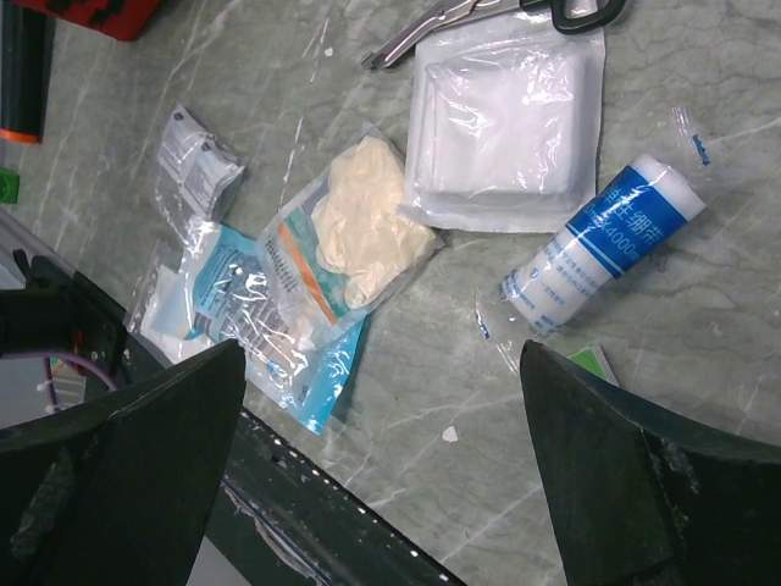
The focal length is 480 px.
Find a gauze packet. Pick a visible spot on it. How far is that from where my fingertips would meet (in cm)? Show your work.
Where the fingertips would meet: at (382, 350), depth ~ 14.9 cm
Gauze packet: at (508, 123), depth ~ 21.8 cm
Forward = object depth - fingertip depth = 21.8 - 14.9 = 6.9 cm
Right of the fingertips ~ 5.5 cm
Down from the fingertips ~ -9.4 cm
Straight-line distance = sqrt(forward**2 + right**2 + down**2) = sqrt(6.9**2 + 5.5**2 + (-9.4)**2) = 12.9 cm
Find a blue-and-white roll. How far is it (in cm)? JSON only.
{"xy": [604, 244], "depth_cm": 18.8}
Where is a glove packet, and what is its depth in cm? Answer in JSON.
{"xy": [360, 226], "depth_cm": 28.1}
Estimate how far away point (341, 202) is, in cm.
29.0
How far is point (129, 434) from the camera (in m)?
0.085
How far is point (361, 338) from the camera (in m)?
0.293
